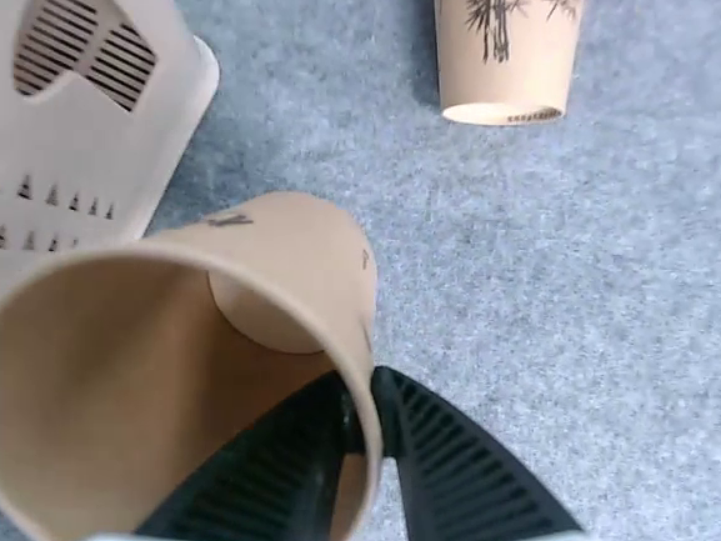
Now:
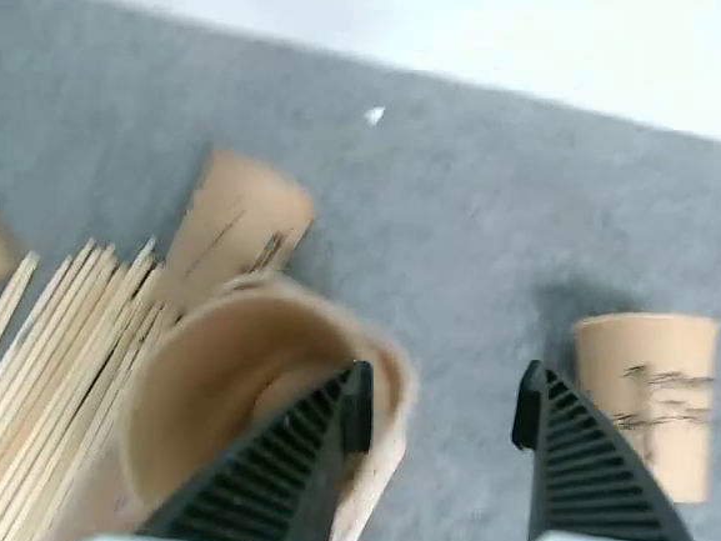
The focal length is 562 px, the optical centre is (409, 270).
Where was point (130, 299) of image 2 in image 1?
out of view
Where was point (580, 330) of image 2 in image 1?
out of view
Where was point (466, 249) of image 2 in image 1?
out of view
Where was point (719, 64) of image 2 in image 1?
out of view
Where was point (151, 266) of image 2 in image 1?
out of view
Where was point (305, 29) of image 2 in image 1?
out of view
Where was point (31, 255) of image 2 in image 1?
out of view
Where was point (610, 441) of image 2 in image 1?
on the gripper
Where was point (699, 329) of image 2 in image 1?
out of view
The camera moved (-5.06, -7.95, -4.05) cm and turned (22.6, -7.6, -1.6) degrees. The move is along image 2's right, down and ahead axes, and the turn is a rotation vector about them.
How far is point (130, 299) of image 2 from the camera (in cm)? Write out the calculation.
In image 1: out of view, so can't triangulate
Depth by eye ≈ 34.8 cm
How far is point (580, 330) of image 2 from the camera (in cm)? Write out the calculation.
In image 1: out of view, so can't triangulate
Depth by eye ≈ 31.0 cm
